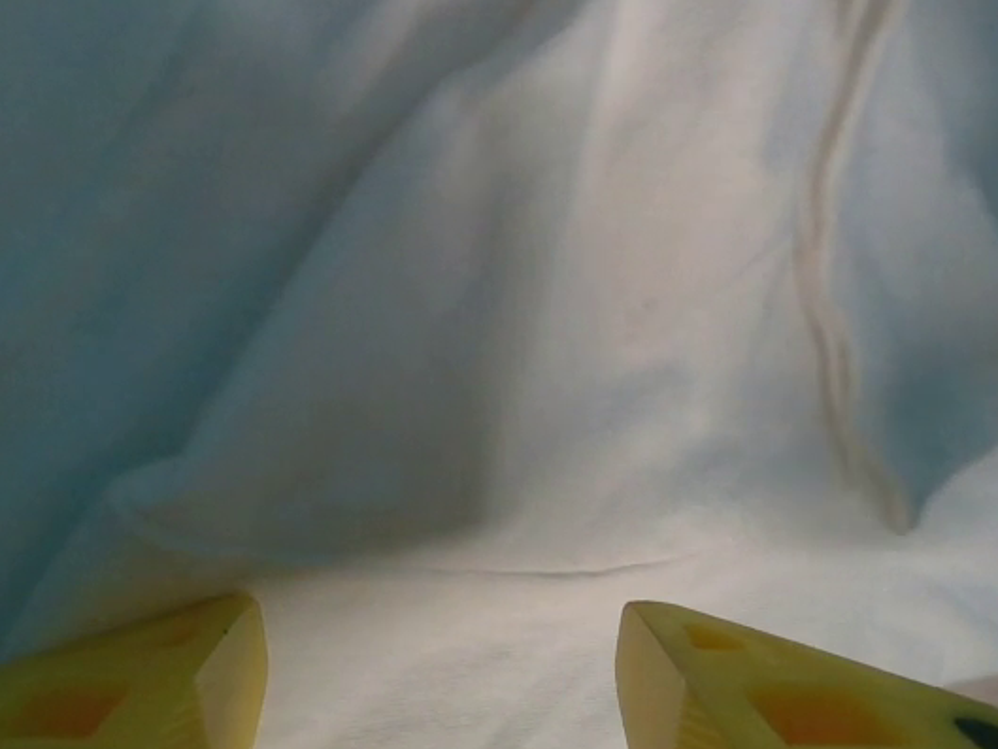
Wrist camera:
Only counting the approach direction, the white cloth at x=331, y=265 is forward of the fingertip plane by 0.023 meters.
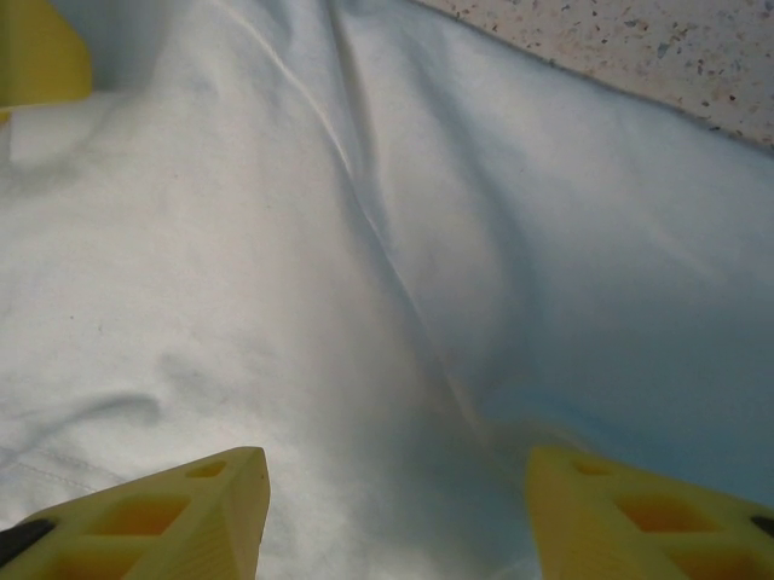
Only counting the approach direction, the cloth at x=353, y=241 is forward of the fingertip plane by 0.071 meters.
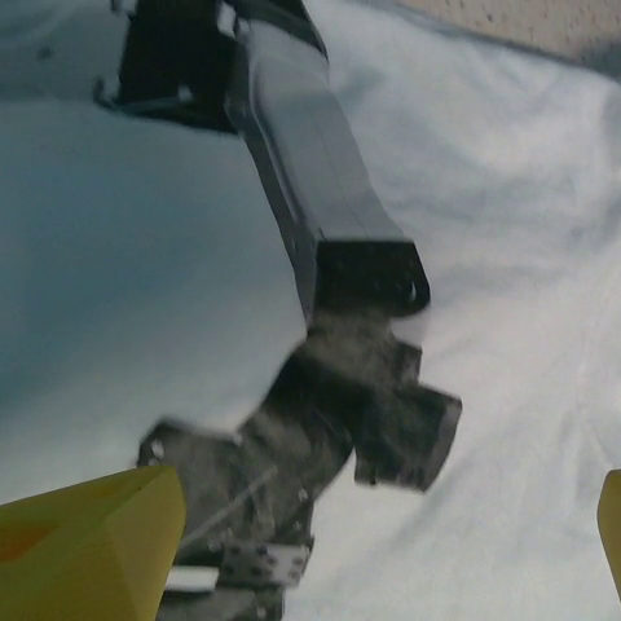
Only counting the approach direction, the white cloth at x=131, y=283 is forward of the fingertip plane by 0.050 meters.
